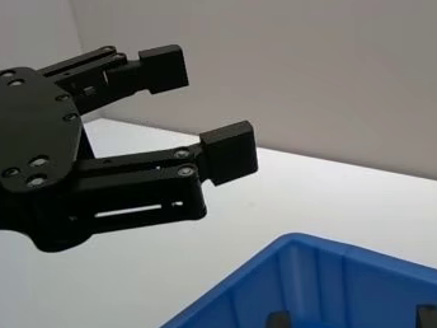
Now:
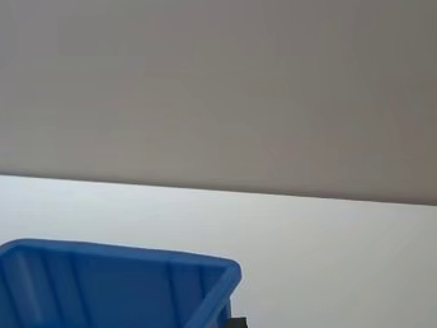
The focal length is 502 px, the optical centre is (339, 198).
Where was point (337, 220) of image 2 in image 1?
out of view
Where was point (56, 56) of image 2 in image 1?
[322, 36]
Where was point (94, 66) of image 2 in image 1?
[357, 47]
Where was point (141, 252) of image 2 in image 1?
[418, 269]
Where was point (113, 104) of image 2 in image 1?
[370, 87]
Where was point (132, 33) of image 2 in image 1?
[400, 12]
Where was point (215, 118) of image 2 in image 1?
out of view
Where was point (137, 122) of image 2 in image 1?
[392, 107]
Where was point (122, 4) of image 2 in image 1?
out of view
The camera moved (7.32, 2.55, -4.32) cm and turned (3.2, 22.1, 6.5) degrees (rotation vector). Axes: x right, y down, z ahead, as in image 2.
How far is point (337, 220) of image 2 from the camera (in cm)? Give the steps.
Same point in image 1: out of view, so can't triangulate
Depth ~ 55.1 cm
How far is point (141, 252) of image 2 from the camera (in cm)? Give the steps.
Same point in image 1: (418, 269)
Lens distortion: small
Without the rotation = (418, 269) rotated by (-3.2, -22.1, -6.5) degrees = (231, 301)
Parallax in x = 231 - 141 = 90 px
Pixels from centre = 231 - 339 = -108 px
Depth = (focal length * move right - pixels from centre * move ahead) / parallax = (502 * 7.32 - (-108) * (-4.32)) / 90 = (3674.64 - 466.56) / 90 = 3208.08 / 90 = 35.6 cm
